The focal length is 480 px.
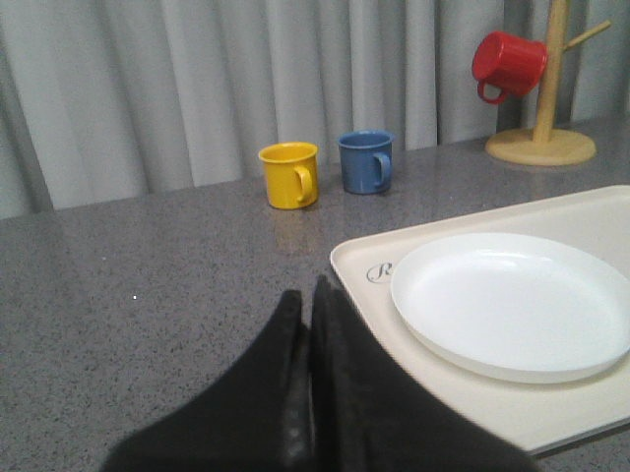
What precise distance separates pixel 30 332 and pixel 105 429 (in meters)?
0.162

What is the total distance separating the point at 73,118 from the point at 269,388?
0.687m

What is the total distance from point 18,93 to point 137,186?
0.626ft

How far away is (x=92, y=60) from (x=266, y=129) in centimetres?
25.3

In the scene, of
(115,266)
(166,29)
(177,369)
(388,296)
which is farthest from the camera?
(166,29)

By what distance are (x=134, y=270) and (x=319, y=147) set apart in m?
0.364

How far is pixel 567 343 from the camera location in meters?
0.347

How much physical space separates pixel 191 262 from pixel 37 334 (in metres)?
0.156

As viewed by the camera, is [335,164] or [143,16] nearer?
[143,16]

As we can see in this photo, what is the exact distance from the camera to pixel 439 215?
22.43 inches

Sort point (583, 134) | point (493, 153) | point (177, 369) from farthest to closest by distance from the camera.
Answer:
point (583, 134)
point (493, 153)
point (177, 369)

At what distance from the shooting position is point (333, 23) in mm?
714

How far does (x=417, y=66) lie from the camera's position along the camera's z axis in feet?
2.463

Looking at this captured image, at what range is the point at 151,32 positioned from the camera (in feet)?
2.165

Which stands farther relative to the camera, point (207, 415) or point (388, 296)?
point (388, 296)

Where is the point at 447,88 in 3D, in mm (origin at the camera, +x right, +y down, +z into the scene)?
(215, -206, 792)

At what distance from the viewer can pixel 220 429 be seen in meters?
0.061

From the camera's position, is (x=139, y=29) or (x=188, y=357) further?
(x=139, y=29)

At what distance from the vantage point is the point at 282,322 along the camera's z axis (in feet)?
0.337

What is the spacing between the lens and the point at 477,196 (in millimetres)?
612

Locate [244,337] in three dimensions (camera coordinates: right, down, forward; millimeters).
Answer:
(-58, 101, 394)

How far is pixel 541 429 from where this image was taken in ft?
0.949

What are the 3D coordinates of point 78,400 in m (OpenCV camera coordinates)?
(-0.170, 0.133, 0.348)
